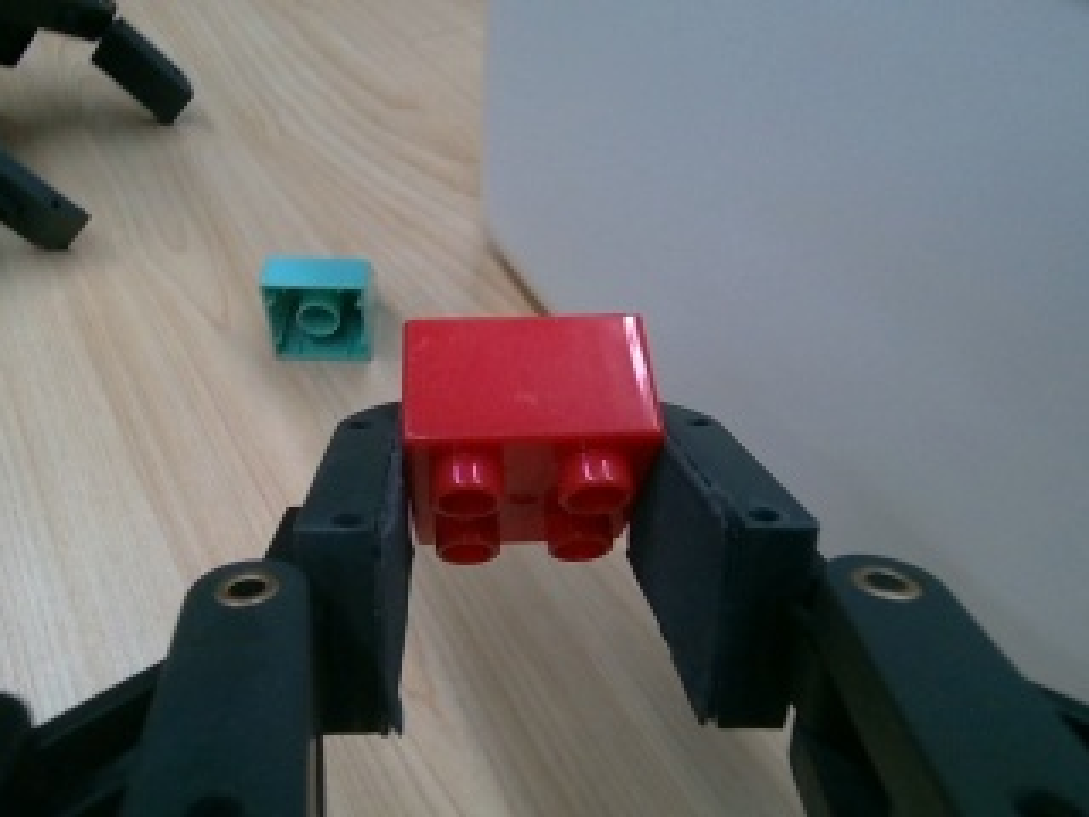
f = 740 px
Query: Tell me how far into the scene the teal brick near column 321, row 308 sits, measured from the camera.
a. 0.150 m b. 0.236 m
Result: b
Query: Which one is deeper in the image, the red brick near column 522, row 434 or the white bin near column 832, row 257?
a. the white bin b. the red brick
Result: a
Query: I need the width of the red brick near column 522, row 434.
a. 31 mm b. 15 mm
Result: a
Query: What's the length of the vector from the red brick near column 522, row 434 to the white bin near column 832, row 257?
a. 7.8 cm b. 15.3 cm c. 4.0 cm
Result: a
